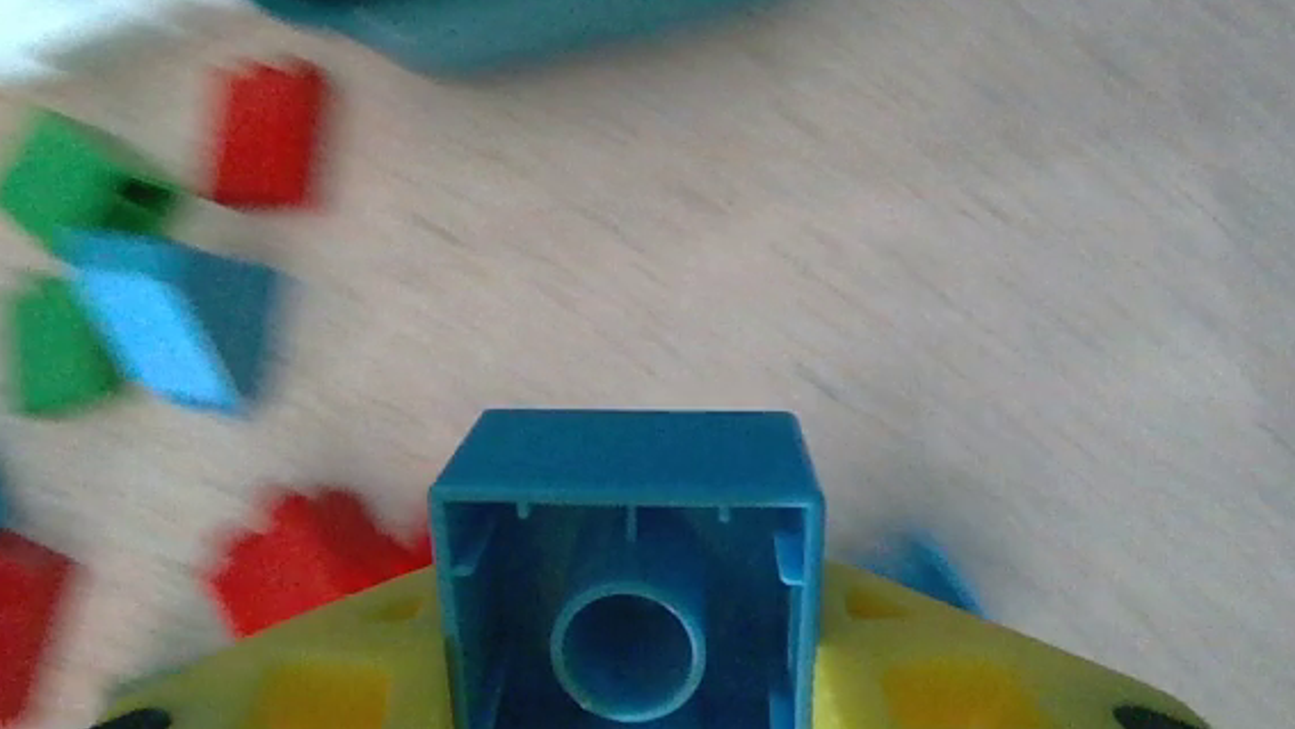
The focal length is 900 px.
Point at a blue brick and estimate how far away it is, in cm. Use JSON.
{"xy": [631, 556], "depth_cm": 7.1}
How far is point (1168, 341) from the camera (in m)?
0.200
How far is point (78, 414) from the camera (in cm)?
27.3
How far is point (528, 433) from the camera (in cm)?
7.9
